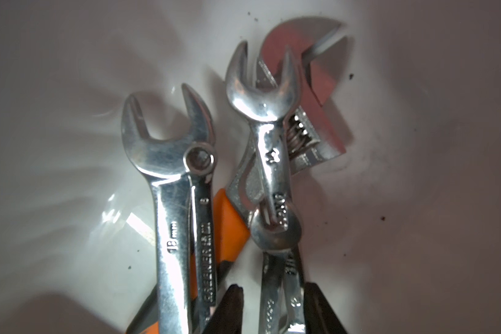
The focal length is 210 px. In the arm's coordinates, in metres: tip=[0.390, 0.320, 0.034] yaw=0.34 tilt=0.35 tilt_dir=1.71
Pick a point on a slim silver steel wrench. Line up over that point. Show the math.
Slim silver steel wrench: pixel (272, 304)
Going straight down, the gripper lands at: (270, 285)
Error right in the picture ≈ 0.000 m
Error up in the picture ≈ -0.011 m
Picture right, in the arm's axes = (cos(yaw), sin(yaw)) = (cos(0.34), sin(0.34)) = (0.943, 0.333)
Picture up, in the arm's axes = (-sin(yaw), cos(yaw)) = (-0.333, 0.943)
Move = error right × picture right + error up × picture up = 0.000 × (0.943, 0.333) + (-0.011) × (-0.333, 0.943) = (0.004, -0.010) m
Goal = tip + move = (0.390, 0.320) + (0.004, -0.010) = (0.394, 0.310) m
Length of the move = √(0.004² + (-0.010)²) = 0.011 m
Lined up to begin with (within 0.02 m)? 0.011 < 0.02, so yes
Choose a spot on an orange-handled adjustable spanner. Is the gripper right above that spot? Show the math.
Orange-handled adjustable spanner: pixel (317, 103)
Going straight down, the gripper lands at: (270, 285)
Error right in the picture ≈ 0.020 m
Error up in the picture ≈ 0.083 m
Picture right, in the arm's axes = (cos(yaw), sin(yaw)) = (cos(0.34), sin(0.34)) = (0.943, 0.333)
Picture up, in the arm's axes = (-sin(yaw), cos(yaw)) = (-0.333, 0.943)
Move = error right × picture right + error up × picture up = 0.020 × (0.943, 0.333) + 0.083 × (-0.333, 0.943) = (-0.009, 0.085) m
Goal = tip + move = (0.390, 0.320) + (-0.009, 0.085) = (0.381, 0.405) m
Length of the move = √((-0.009)² + 0.085²) = 0.085 m
Lined up (within 0.02 m)? 0.085 ≥ 0.02, so no
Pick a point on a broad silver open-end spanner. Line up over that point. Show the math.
Broad silver open-end spanner: pixel (171, 221)
Going straight down, the gripper lands at: (270, 285)
Error right in the picture ≈ -0.044 m
Error up in the picture ≈ 0.035 m
Picture right, in the arm's axes = (cos(yaw), sin(yaw)) = (cos(0.34), sin(0.34)) = (0.943, 0.333)
Picture up, in the arm's axes = (-sin(yaw), cos(yaw)) = (-0.333, 0.943)
Move = error right × picture right + error up × picture up = -0.044 × (0.943, 0.333) + 0.035 × (-0.333, 0.943) = (-0.053, 0.018) m
Goal = tip + move = (0.390, 0.320) + (-0.053, 0.018) = (0.337, 0.338) m
Length of the move = √((-0.053)² + 0.018²) = 0.056 m
Lined up to begin with (within 0.02 m)? 0.056 ≥ 0.02, so no
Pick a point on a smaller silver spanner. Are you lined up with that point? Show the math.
Smaller silver spanner: pixel (293, 321)
Going straight down, the gripper lands at: (270, 285)
Error right in the picture ≈ 0.012 m
Error up in the picture ≈ -0.020 m
Picture right, in the arm's axes = (cos(yaw), sin(yaw)) = (cos(0.34), sin(0.34)) = (0.943, 0.333)
Picture up, in the arm's axes = (-sin(yaw), cos(yaw)) = (-0.333, 0.943)
Move = error right × picture right + error up × picture up = 0.012 × (0.943, 0.333) + (-0.020) × (-0.333, 0.943) = (0.018, -0.015) m
Goal = tip + move = (0.390, 0.320) + (0.018, -0.015) = (0.408, 0.305) m
Length of the move = √(0.018² + (-0.015)²) = 0.023 m
Lined up (within 0.02 m)? 0.023 ≥ 0.02, so no
